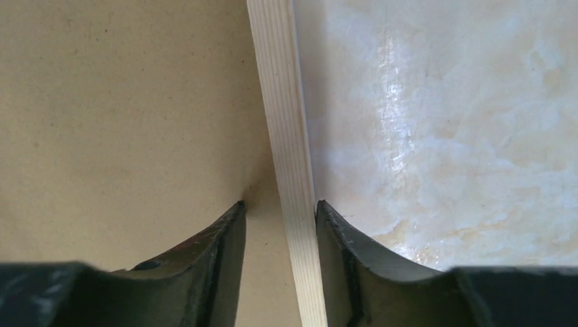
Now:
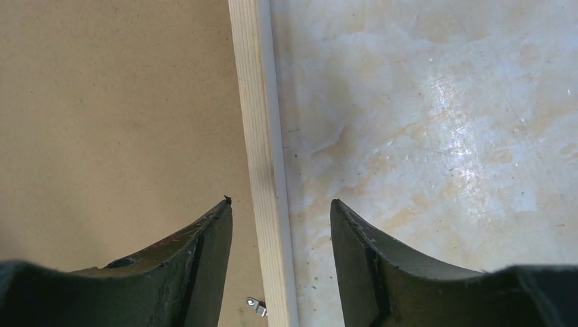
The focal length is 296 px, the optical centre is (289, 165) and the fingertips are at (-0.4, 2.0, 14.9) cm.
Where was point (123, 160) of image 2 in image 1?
[109, 211]
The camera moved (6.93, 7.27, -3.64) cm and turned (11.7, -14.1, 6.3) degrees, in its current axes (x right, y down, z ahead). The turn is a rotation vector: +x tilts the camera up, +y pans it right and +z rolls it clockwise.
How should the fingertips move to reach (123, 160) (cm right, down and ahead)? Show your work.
Match in image 1: (109, 211)
Lens distortion: small
With the camera's turn undone = (109, 211) rotated by (-11.7, 14.1, -6.3) degrees = (199, 282)
Shift in y = 282 − 160 = 122 px
Pixels from centre = 282 − 165 = 117 px
Depth = (focal length × move down − pixels from centre × move ahead) ÷ shift = (296 × 7.27 − 117 × (-3.64)) ÷ 122 = (2151.92 − (-425.88)) ÷ 122 = 2577.8 ÷ 122 = 21.1 cm
Right of the camera = (x − centre x) × depth ÷ focal length = (123 − 289) × 21.1 ÷ 296 = -11.8 cm
Down from the camera = (y − centre y) × depth ÷ focal length = (160 − 165) × 21.1 ÷ 296 = -0.4 cm
From the fingertips = (right, down, depth) − fingertips = (-11.8, -0.4, 21.1) − (-0.4, 2.0, 14.9) = (-11.4, -2.4, 6.2) cm
Would the fingertips close on that exact spot? no
